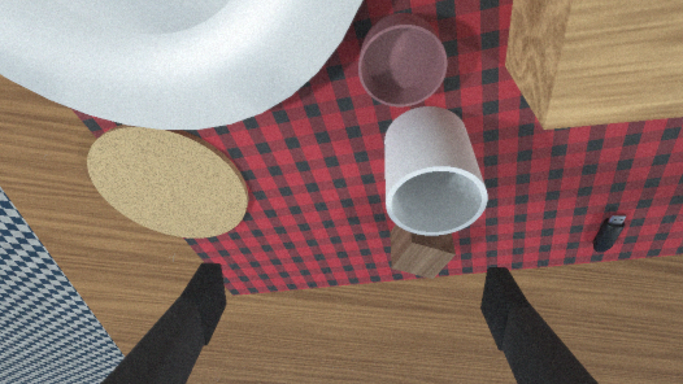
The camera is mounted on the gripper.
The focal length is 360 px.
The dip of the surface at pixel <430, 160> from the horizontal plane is 89 degrees.
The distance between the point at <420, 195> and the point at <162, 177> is 152 mm.
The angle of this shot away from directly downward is 45 degrees.
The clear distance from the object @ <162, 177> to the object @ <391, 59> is 97 mm.
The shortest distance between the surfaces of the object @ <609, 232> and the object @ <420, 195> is 106 mm.
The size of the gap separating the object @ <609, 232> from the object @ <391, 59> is 150 mm.
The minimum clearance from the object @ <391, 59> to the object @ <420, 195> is 13 mm.
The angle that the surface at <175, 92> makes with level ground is 13 degrees.
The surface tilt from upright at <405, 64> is 90 degrees.
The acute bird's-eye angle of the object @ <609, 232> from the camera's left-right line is 84 degrees.
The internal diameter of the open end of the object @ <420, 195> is 39 mm.
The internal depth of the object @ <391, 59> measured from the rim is 13 mm.
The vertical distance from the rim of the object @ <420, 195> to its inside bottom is 44 mm.
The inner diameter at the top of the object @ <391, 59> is 34 mm.
